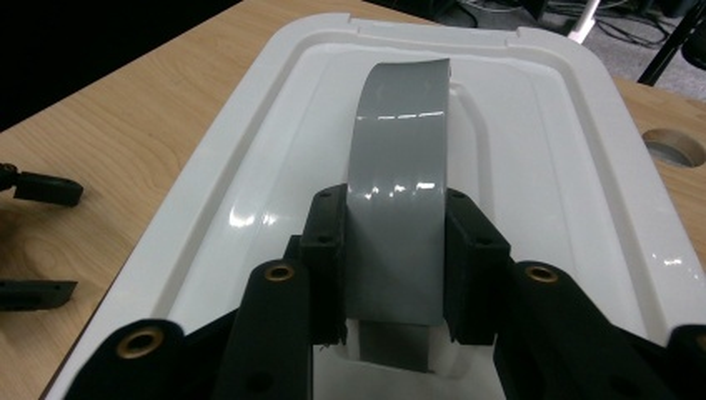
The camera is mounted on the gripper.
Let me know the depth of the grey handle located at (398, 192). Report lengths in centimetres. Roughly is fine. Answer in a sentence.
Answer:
Seen from the camera, the grey handle located at (398, 192) lies at a depth of 10 centimetres.
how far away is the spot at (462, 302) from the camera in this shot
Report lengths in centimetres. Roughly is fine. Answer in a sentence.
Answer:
From the viewpoint of this photo, the spot at (462, 302) is 8 centimetres away.
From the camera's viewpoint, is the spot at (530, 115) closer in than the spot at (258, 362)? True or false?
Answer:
false
